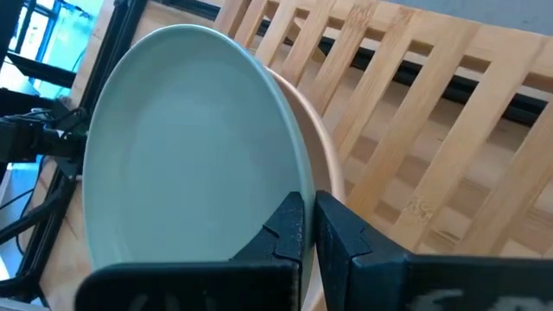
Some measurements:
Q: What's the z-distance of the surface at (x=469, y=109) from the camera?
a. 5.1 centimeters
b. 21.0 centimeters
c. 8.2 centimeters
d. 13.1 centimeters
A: d
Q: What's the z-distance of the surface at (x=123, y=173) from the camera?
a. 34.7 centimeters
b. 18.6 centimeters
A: b
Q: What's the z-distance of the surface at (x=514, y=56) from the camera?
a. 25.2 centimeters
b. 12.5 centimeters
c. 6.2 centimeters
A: b
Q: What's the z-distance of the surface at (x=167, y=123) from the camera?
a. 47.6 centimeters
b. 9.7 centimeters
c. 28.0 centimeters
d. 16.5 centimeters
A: d
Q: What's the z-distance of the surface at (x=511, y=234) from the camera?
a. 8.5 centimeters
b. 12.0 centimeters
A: b
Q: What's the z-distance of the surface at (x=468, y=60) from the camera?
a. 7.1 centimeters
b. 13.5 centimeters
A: b
